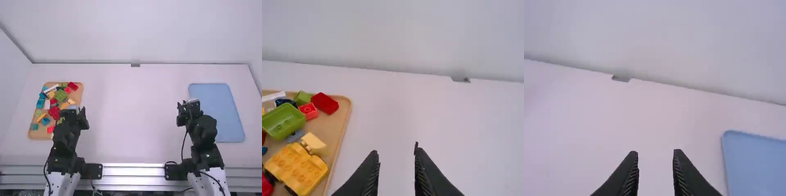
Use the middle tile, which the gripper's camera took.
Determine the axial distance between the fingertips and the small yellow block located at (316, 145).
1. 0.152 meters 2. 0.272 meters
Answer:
1
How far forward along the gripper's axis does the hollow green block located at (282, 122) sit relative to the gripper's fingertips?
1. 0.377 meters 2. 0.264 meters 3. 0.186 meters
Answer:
3
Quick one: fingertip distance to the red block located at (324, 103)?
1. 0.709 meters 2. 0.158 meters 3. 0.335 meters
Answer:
3
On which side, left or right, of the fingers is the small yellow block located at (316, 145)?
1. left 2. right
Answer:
1
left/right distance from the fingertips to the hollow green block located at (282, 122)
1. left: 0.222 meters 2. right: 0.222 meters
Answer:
1
